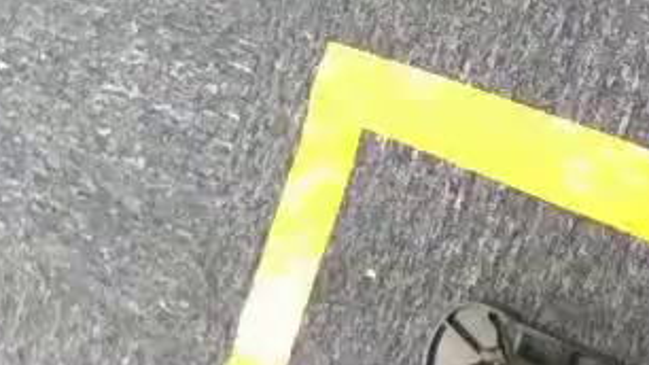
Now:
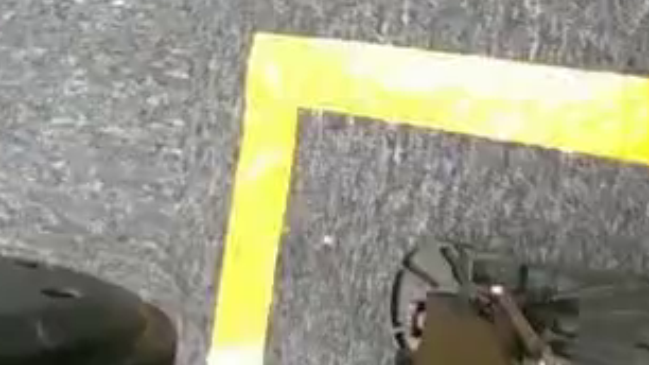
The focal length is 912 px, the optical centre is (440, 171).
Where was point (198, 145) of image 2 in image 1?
[250, 143]
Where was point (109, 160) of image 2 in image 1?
[156, 138]
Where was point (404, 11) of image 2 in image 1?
[491, 53]
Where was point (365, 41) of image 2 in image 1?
[445, 76]
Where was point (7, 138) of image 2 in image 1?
[56, 94]
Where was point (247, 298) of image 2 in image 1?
[277, 313]
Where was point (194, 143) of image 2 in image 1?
[246, 140]
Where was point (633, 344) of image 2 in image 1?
out of view
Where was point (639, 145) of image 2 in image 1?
out of view
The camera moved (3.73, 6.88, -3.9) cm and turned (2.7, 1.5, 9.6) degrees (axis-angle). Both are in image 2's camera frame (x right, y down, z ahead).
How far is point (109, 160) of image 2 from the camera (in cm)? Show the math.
In image 1: (156, 138)
Lens distortion: small
Without the rotation = (156, 138) rotated by (-2.7, -1.5, -9.6) degrees = (132, 231)
Shift in y = 231 - 160 = 71 px
Pixels from centre = 231 - 171 = 60 px
Depth = (focal length × move down - pixels from centre × move ahead) / shift = (912 × 6.88 - 60 × (-3.9)) / 71 = (6274.56 - (-234)) / 71 = 6508.56 / 71 = 91.7 cm
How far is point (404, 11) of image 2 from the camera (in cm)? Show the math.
In image 1: (491, 53)
Lens distortion: small
Without the rotation = (491, 53) rotated by (-2.7, -1.5, -9.6) degrees = (450, 92)
Shift in y = 92 - 11 = 81 px
Pixels from centre = 92 - 171 = -79 px
Depth = (focal length × move down - pixels from centre × move ahead) / shift = (912 × 6.88 - (-79) × (-3.9)) / 81 = (6274.56 - 308.1) / 81 = 5966.46 / 81 = 73.7 cm
